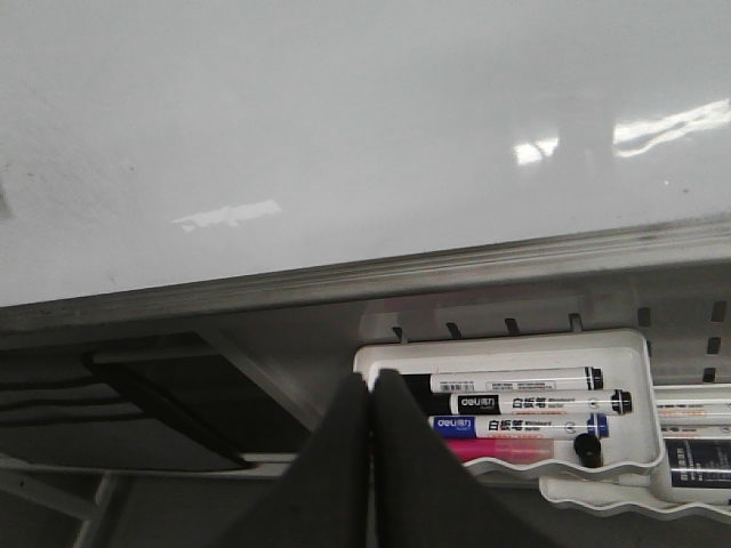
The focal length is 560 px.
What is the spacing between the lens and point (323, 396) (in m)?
0.518

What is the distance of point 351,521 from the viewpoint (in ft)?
0.214

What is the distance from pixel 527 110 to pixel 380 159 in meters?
0.068

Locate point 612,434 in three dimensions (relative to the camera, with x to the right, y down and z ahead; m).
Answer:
(0.149, 0.106, 0.347)

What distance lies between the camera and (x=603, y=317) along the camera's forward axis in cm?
36.0

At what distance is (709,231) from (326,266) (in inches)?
6.72

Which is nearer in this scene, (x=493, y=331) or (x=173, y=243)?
(x=173, y=243)

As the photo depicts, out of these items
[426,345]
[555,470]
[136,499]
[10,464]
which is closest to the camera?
[555,470]

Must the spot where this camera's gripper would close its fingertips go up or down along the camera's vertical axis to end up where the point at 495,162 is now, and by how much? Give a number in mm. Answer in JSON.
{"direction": "up", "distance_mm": 75}

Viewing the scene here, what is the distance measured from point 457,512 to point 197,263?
27.3 cm

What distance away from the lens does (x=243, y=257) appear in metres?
0.305

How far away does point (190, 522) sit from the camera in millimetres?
1227

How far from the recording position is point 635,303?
34.0 centimetres

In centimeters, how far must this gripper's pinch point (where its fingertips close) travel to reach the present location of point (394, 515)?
5.0

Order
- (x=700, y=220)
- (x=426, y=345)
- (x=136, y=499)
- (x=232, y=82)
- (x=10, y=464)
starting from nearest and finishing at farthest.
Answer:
(x=700, y=220) → (x=232, y=82) → (x=426, y=345) → (x=10, y=464) → (x=136, y=499)

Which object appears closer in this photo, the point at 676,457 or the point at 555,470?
the point at 555,470

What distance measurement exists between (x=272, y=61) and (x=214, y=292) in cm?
12.9

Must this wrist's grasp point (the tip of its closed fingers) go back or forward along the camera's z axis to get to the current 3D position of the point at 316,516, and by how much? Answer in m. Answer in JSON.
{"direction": "back", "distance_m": 0.051}

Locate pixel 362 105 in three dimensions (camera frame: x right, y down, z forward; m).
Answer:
(-0.004, -0.073, 0.260)

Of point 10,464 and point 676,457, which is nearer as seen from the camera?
point 676,457

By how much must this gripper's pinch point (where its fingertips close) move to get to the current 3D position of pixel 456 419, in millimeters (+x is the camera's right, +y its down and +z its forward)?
(59, 77, 269)

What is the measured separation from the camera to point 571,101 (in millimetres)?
229

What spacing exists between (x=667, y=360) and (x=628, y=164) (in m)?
0.227

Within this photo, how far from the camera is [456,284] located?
26.4 centimetres

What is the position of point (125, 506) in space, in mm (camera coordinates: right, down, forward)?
(-567, 565, 1306)

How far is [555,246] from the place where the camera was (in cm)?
24.5

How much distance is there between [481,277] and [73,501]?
49.34 inches
